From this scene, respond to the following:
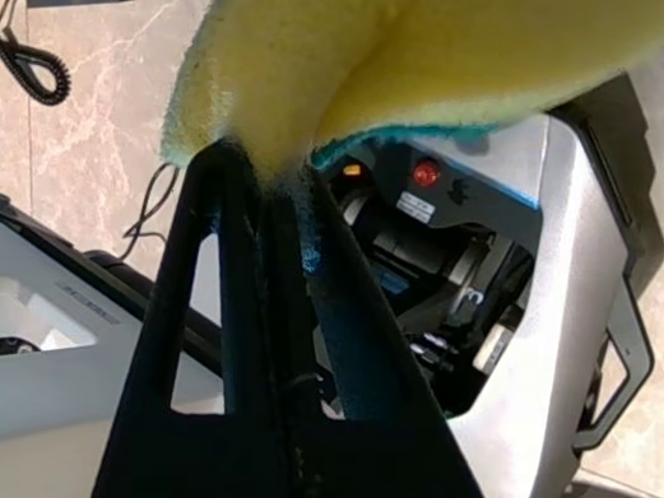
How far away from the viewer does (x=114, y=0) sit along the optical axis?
1.388 meters

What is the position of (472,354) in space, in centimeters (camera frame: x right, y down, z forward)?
(17.6, 13.7, 114.4)

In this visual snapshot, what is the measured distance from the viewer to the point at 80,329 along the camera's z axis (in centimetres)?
38.4

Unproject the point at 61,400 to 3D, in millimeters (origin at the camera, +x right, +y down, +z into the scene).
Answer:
(-97, 55, 287)

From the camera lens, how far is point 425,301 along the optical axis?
3.612 ft

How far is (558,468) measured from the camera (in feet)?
3.402

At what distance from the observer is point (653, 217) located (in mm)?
1155

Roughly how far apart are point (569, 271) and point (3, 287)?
688mm

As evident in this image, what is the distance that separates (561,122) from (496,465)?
1.369 feet

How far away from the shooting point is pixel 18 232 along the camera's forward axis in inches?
17.67

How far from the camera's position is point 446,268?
3.530 feet

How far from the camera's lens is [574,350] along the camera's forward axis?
0.977 m

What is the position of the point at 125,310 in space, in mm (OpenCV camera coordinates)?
(-111, 33, 432)

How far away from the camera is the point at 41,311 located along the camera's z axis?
392 millimetres

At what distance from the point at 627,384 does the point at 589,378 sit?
0.038 metres

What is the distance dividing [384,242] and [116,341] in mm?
704
